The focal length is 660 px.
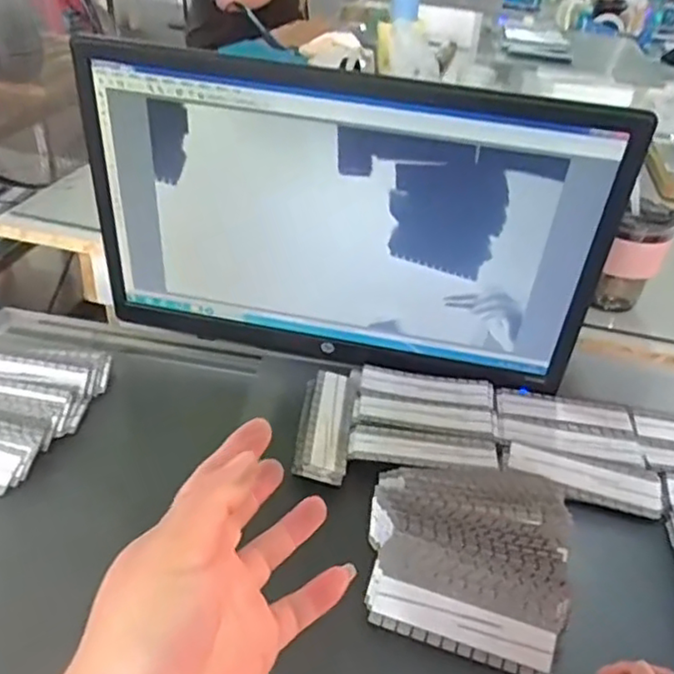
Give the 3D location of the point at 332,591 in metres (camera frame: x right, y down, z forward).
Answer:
(-0.002, 0.110, 0.286)

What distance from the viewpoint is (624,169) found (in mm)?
532

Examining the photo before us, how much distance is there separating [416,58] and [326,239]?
3.509 ft

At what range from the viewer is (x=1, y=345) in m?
0.717

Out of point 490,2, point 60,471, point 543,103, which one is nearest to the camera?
point 543,103

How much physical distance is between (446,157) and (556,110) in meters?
0.092

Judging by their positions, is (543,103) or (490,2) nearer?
(543,103)

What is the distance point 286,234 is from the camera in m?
0.641

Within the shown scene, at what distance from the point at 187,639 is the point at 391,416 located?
43.9 cm

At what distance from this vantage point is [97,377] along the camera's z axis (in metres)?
0.663

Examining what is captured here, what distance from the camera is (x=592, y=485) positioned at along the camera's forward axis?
22.93 inches

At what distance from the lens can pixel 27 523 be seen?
550mm

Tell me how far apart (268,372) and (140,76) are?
30.9 centimetres

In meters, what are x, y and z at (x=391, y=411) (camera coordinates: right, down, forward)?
(0.052, 0.072, 0.641)

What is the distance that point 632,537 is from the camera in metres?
0.560

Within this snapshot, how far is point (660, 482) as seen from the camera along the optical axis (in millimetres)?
586

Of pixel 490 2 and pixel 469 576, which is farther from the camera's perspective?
pixel 490 2

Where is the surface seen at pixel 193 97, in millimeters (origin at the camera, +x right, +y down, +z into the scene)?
(-123, -206, 569)

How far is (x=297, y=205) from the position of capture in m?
0.618

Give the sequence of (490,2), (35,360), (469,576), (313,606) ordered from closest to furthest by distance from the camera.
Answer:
(313,606) → (469,576) → (35,360) → (490,2)

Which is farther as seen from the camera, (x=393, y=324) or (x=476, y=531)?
(x=393, y=324)

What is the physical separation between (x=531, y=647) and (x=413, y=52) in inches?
54.58

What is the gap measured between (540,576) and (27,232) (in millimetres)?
699
